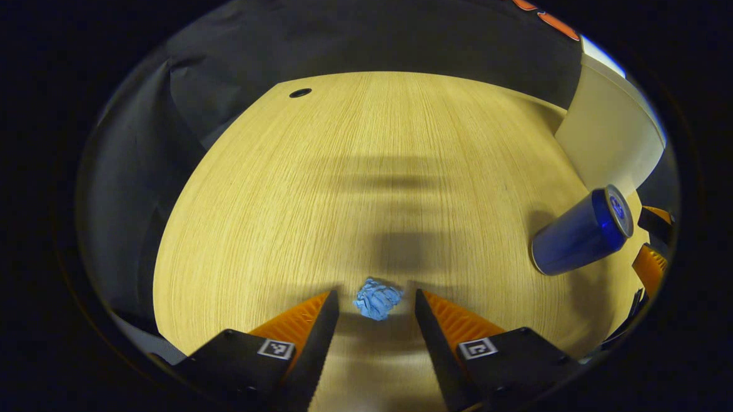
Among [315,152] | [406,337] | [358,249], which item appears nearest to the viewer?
[406,337]

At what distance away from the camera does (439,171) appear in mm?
211

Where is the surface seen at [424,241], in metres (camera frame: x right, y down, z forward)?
(0.052, 0.035, 0.170)

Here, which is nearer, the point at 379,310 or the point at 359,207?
the point at 379,310

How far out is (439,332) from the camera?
0.076m

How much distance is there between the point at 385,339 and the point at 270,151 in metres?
0.294

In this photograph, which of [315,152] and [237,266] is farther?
[315,152]

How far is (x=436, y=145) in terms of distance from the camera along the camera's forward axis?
0.235m

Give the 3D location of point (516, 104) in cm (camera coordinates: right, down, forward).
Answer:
(34.7, -27.8, 31.3)

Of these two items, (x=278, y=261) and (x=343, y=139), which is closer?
(x=278, y=261)

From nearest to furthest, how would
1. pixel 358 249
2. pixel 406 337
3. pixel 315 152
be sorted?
pixel 406 337 < pixel 358 249 < pixel 315 152

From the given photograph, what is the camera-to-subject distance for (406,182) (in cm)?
20.6

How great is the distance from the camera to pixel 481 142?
0.773ft

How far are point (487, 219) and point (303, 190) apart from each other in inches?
7.78

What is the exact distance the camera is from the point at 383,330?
0.130 metres

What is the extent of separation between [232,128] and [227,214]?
26.1cm

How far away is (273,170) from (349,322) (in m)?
0.215

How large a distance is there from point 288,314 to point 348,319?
0.058 meters

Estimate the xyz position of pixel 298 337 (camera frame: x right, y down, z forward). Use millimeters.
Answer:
(-36, 75, 77)

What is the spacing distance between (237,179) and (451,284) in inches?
11.49

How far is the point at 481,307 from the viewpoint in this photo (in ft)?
0.425

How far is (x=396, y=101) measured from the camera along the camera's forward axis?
1.006 feet

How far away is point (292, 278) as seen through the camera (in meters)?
0.160
